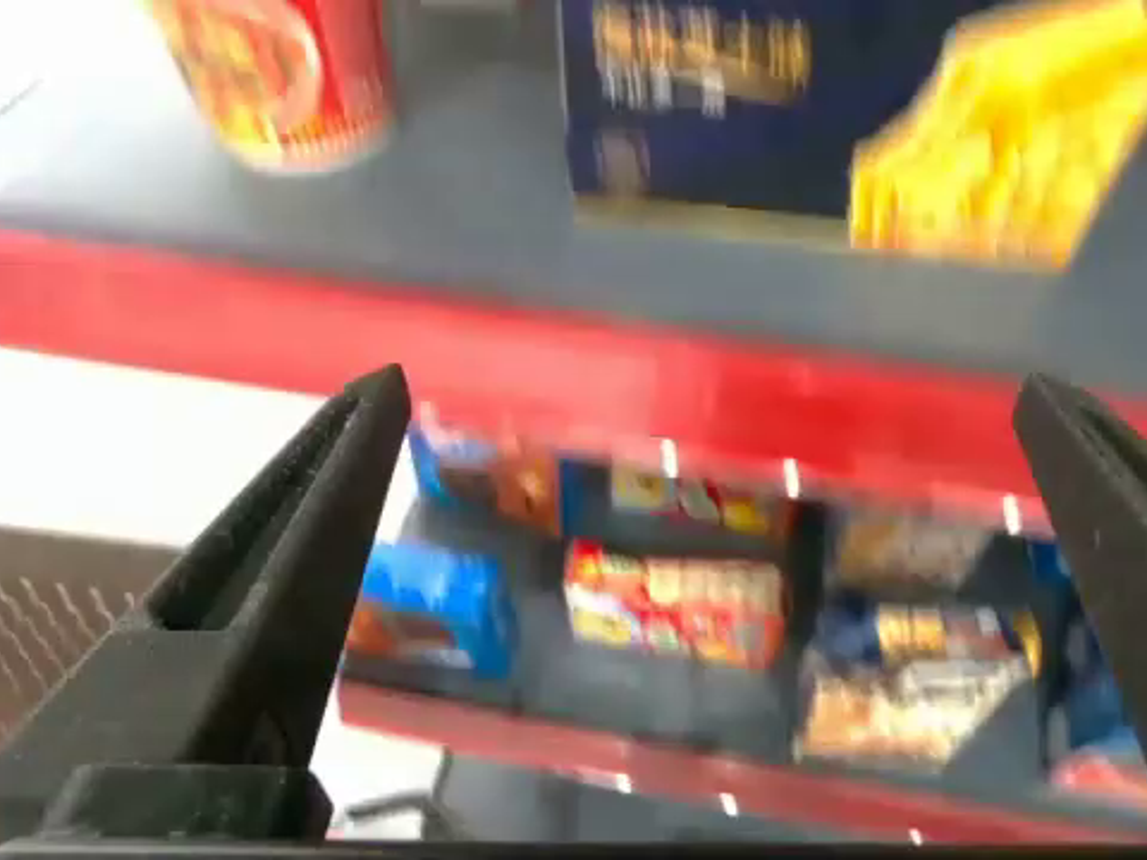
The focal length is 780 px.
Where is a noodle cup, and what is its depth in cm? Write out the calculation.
Position in the image: (278, 70)
Opposite edges: (185, 84), (385, 84)
Size in pixels = 385 − 185 = 200 px
Physical size ≈ 6.2 cm
Distance from the camera = focal length × physical size ÷ size in pixels = 780 × 6.2 ÷ 200 = 24.2 cm
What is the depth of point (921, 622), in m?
0.447
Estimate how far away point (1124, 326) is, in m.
0.233
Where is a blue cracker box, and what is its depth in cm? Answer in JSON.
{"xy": [844, 108], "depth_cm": 21.8}
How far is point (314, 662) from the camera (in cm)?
9.1
